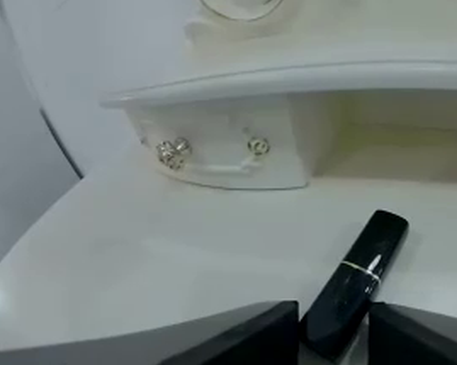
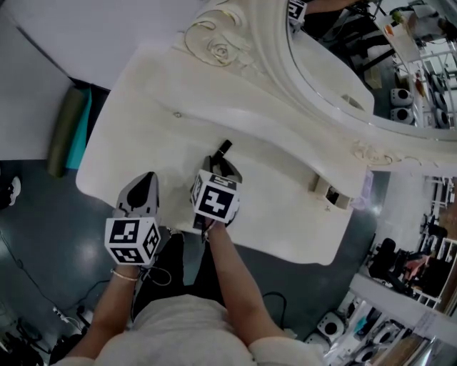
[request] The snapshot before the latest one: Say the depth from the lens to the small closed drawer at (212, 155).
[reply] 7.5 inches
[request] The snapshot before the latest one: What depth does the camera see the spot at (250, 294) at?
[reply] 5.2 inches
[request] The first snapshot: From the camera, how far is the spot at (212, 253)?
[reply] 6.5 inches
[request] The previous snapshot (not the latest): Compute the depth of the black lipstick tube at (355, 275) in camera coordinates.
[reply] 4.1 inches
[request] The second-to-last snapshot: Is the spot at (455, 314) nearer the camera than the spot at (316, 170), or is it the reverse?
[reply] The spot at (455, 314)
